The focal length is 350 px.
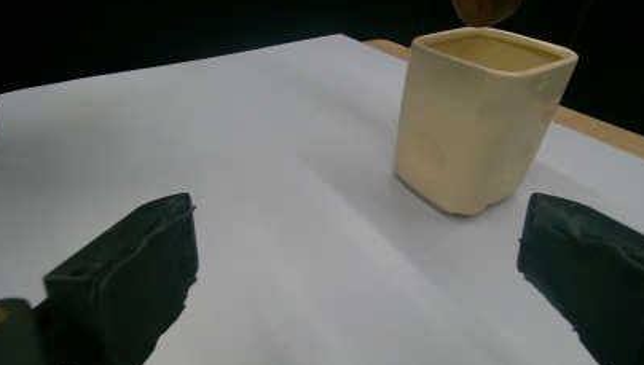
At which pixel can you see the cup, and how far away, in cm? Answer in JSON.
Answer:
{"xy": [472, 128], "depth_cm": 20.2}

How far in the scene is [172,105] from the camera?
39.1cm

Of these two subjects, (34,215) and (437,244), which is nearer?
(437,244)

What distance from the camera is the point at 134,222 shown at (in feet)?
0.234

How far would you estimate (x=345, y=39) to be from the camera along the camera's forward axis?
0.595 metres

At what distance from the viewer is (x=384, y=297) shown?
0.199 meters

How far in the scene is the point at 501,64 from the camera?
25.1cm

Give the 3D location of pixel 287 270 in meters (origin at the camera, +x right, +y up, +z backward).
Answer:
(-0.021, -0.054, -0.215)

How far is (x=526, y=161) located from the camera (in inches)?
9.42

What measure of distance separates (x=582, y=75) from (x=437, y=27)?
2.444 ft

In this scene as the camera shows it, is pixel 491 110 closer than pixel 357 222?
Yes

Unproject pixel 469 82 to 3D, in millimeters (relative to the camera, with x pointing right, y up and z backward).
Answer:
(83, 56, -192)

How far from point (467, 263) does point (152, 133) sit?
1.009 feet

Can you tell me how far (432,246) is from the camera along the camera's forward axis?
0.752 feet

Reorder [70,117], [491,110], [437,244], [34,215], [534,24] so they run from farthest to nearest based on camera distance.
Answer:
[534,24] → [70,117] → [34,215] → [437,244] → [491,110]

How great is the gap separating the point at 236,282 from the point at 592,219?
0.182 m

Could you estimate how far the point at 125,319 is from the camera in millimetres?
61

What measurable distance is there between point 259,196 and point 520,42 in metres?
0.217
